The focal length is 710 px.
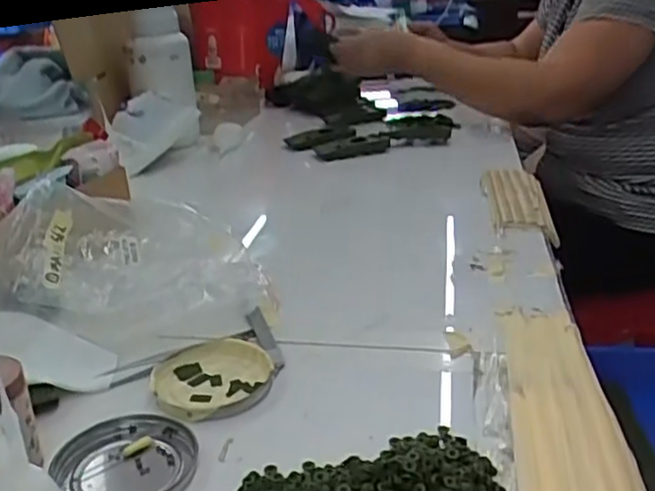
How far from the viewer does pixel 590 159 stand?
47.94 inches

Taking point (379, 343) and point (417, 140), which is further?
point (417, 140)

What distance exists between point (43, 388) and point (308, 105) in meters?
0.96

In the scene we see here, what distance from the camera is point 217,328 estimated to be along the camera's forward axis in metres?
0.55

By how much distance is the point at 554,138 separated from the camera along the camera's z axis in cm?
126.7

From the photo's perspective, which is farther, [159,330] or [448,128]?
[448,128]

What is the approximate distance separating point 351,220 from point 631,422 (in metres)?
0.50

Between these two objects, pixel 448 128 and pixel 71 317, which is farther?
pixel 448 128

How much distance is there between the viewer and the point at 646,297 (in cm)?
125.2

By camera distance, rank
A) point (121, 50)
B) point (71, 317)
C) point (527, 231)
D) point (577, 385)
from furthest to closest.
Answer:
point (121, 50) > point (527, 231) > point (71, 317) > point (577, 385)

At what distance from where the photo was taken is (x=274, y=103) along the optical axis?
1.38 metres

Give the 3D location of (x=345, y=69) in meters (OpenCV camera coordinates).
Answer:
(0.029, -0.286, 1.157)

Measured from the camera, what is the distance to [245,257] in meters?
0.59

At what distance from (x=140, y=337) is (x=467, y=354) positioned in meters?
0.24

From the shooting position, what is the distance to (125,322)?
1.721 feet

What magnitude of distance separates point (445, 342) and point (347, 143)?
0.56 metres

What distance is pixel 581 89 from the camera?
1133 mm

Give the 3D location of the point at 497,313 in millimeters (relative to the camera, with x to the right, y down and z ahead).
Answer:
(133, 53, 560)

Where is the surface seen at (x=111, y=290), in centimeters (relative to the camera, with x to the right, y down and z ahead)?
(-16.1, 3.3, 52.7)

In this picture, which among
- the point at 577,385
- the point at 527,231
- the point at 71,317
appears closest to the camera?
the point at 577,385

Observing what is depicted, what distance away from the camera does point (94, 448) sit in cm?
42.0

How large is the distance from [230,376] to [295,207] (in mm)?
618

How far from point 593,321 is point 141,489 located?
1.02 meters
